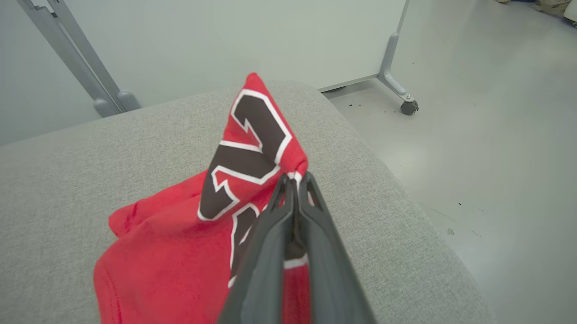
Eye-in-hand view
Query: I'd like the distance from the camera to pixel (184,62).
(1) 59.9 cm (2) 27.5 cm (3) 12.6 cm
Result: (1)
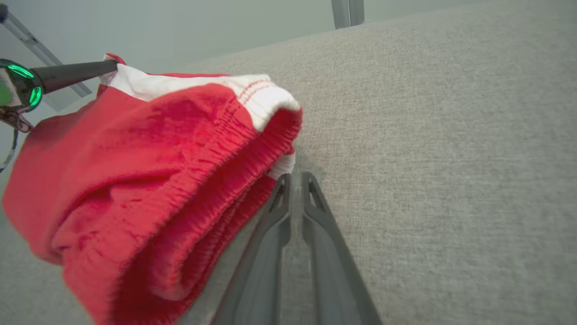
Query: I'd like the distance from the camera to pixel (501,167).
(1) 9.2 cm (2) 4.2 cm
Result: (1)
